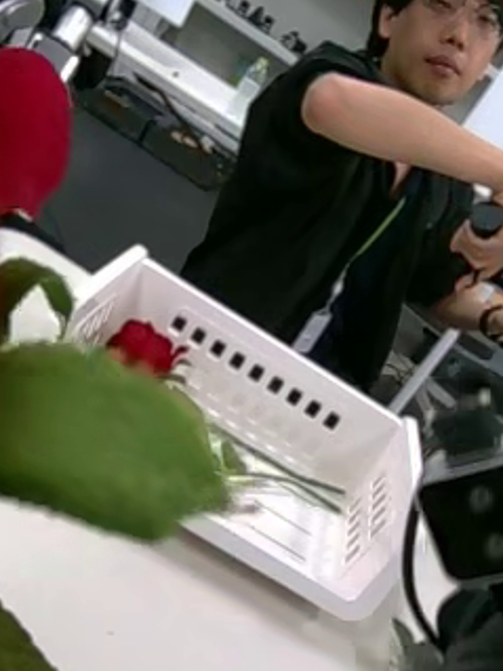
From the viewpoint of this photo, the point at <325, 602> is 0.69m away.
Between the point at <468, 482> and the point at <196, 602>, the object deeper in the scene is the point at <196, 602>.
In terms of distance to the camera, between the point at <495, 653> and the point at <259, 38> the larger belongs to the point at <259, 38>.
The point at <177, 646> has a depth from the camera of 0.59m.
The depth at the point at <142, 120> is 4.99m.
As the crow flies, the point at <196, 602> to the point at <495, 653> is 0.41m.
